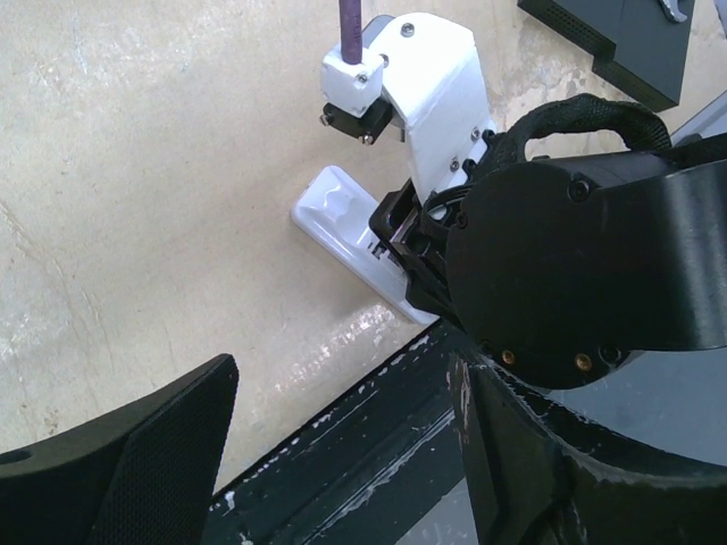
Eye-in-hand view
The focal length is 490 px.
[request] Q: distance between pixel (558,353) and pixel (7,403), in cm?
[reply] 28.7 cm.
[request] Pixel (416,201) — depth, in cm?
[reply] 21.4 cm.
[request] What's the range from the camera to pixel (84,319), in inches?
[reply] 11.1 in.
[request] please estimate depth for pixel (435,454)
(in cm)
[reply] 36.5 cm.
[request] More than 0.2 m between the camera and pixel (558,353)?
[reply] No.
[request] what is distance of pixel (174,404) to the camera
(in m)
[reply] 0.098 m.
